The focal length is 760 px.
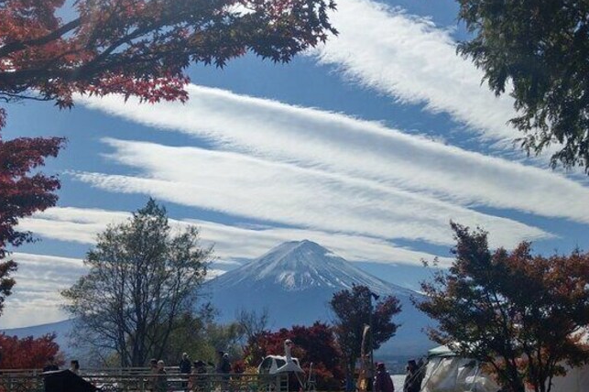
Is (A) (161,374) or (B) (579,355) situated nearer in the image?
(B) (579,355)

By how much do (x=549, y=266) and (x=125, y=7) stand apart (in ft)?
33.6

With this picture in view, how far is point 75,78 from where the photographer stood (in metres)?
6.10

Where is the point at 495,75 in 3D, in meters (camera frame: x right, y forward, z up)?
(3.86, 14.75, 2.32)

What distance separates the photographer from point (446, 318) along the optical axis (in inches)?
563

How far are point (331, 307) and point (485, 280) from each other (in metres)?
37.3

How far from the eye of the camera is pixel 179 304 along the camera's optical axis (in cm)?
3841

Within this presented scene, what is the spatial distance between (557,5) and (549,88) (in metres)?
1.60

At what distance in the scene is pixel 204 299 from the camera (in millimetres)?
39613

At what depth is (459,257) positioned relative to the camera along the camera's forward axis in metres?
14.2

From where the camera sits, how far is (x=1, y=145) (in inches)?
514

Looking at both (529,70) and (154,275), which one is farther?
(154,275)

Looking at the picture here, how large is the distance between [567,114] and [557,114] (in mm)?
497

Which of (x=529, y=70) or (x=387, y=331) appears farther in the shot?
(x=387, y=331)

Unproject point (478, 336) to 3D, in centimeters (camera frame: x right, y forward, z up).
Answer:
(334, 1391, -255)

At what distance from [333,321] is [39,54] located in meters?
45.7

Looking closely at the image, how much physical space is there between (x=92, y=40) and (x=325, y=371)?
119ft

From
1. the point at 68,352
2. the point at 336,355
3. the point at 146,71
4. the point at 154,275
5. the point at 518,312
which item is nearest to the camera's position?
the point at 146,71

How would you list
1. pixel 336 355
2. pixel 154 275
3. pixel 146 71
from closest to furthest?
pixel 146 71
pixel 154 275
pixel 336 355

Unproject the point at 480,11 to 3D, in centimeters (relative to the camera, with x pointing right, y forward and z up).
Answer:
(342, 1412, 340)

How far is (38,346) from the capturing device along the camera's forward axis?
42431 mm

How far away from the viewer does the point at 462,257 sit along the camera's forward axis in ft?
46.5

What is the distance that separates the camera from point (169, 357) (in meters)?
44.2
